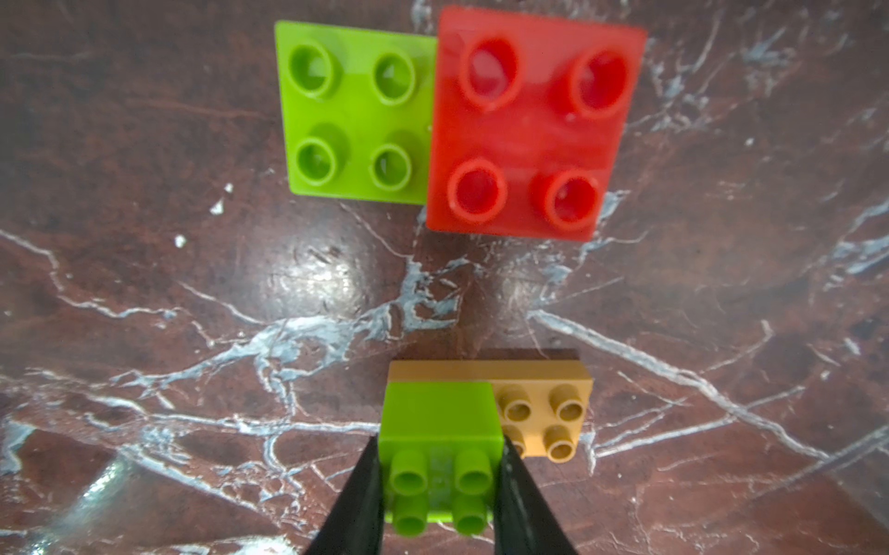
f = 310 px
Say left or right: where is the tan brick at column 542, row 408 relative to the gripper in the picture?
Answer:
right
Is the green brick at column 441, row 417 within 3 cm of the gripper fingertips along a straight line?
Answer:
yes
